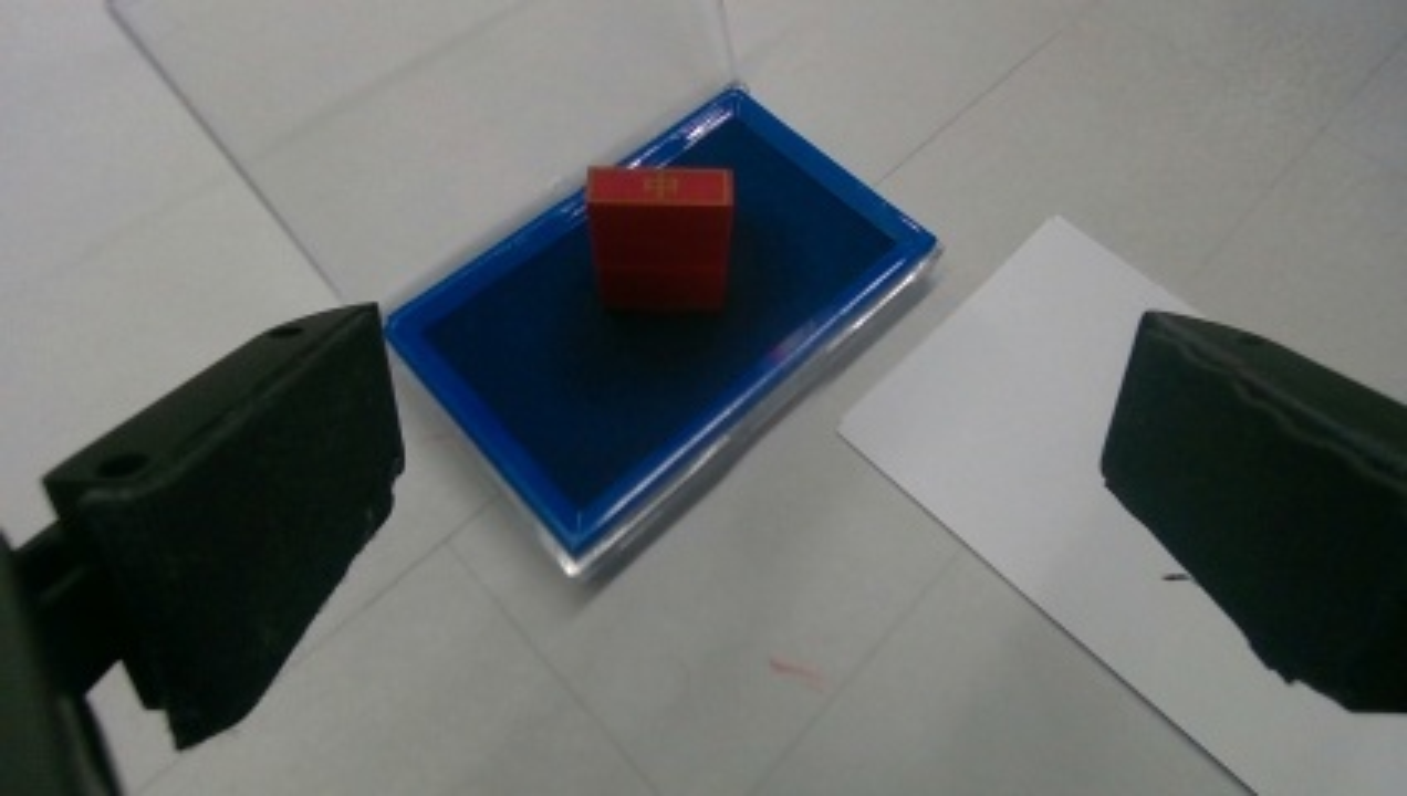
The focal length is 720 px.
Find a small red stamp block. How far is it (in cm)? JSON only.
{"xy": [658, 233], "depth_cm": 16.8}
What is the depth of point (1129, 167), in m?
0.24
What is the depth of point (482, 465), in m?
0.18
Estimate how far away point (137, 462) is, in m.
0.06
